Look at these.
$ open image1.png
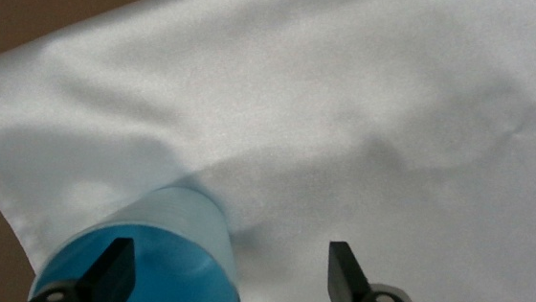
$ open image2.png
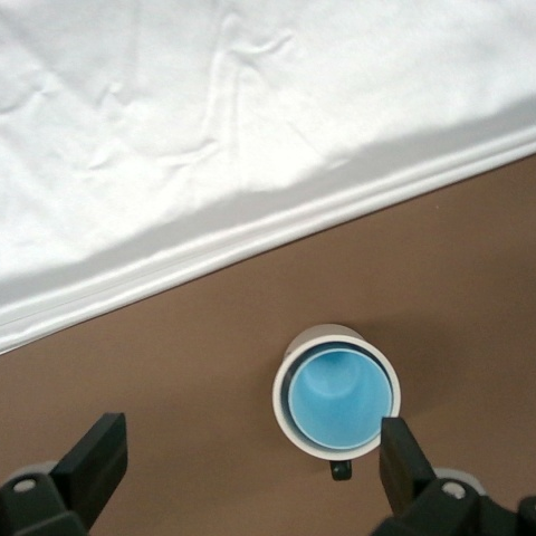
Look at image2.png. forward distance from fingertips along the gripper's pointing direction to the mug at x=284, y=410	6 inches
